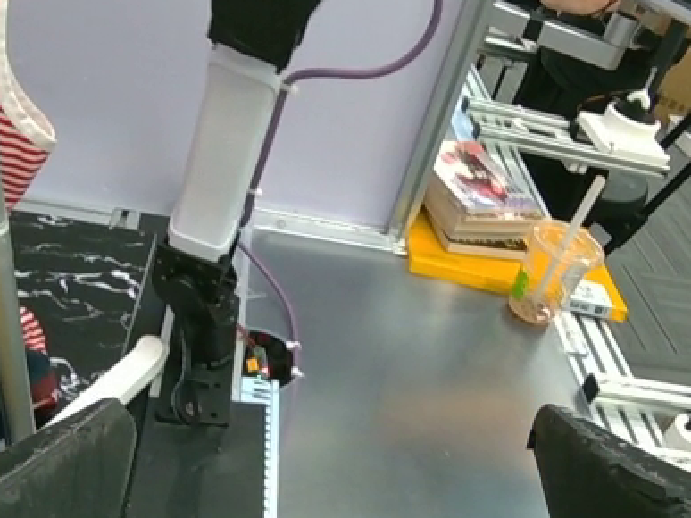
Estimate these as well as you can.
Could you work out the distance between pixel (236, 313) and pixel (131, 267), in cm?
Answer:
19.2 centimeters
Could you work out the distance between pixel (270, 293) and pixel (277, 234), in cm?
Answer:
13.0 centimeters
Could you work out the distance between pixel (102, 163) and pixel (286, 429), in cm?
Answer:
47.9 centimeters
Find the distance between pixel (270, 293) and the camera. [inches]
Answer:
33.5 inches
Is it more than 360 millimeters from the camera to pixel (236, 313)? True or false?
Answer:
true
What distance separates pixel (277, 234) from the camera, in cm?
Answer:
95.9 centimeters
